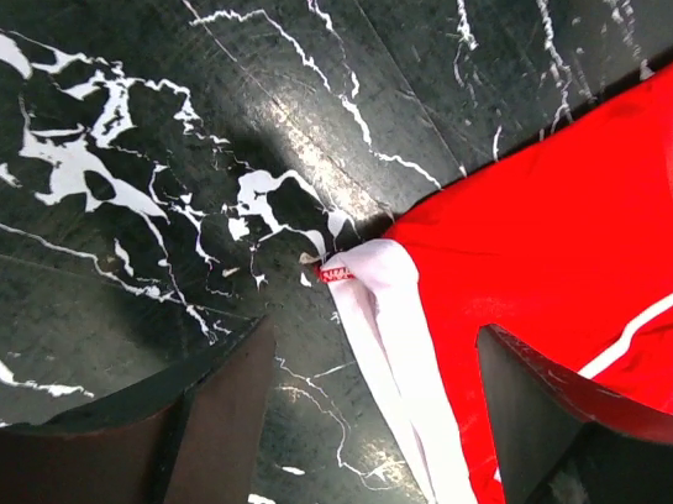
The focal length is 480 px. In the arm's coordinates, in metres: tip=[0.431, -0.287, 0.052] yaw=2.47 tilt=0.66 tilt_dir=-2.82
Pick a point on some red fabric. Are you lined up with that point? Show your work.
Red fabric: at (551, 246)
Where the gripper would land if lowered vertically: (342, 292)
Gap right in the image ≈ 0.092 m
Gap up in the image ≈ 0.010 m
Image right, in the arm's axes = (cos(yaw), sin(yaw)) = (cos(2.47), sin(2.47)) = (-0.783, 0.622)
Image up, in the arm's axes = (-sin(yaw), cos(yaw)) = (-0.622, -0.783)
Move = gap right · image right + gap up · image up = 0.092 · (-0.783, 0.622) + 0.010 · (-0.622, -0.783) = (-0.078, 0.049) m
Goal = tip + move = (0.431, -0.287) + (-0.078, 0.049) = (0.353, -0.238) m
Length of the move = √((-0.078)² + 0.049²) = 0.092 m
Lined up (within 0.02 m)? 0.092 ≥ 0.02, so no
